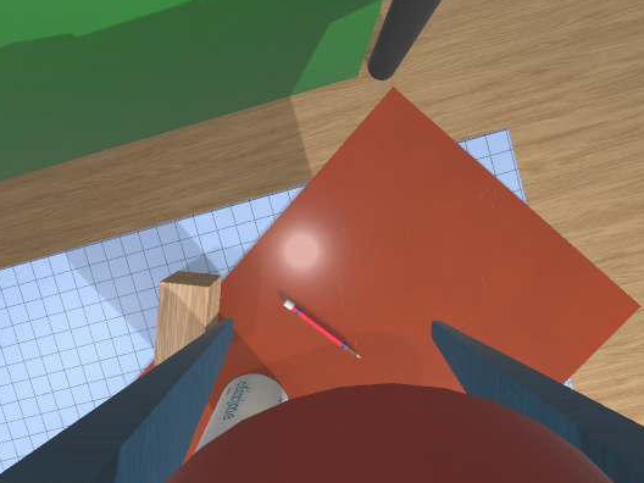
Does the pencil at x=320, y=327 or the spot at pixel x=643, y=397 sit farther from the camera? the spot at pixel x=643, y=397
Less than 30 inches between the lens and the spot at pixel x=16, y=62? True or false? true
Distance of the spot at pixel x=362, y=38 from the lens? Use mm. 787 millimetres
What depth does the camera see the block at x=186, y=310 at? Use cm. 33.3 centimetres
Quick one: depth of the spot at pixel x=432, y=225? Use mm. 364 millimetres
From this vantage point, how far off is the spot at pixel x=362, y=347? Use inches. 15.1 inches
